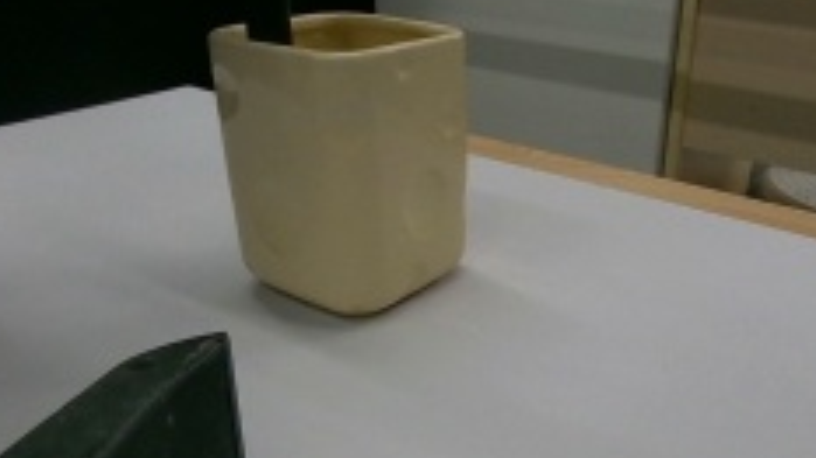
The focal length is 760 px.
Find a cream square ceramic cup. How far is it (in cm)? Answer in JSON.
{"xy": [341, 106], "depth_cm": 27.1}
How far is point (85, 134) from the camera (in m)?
0.53
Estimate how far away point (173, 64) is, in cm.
111.2
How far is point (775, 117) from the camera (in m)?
1.44
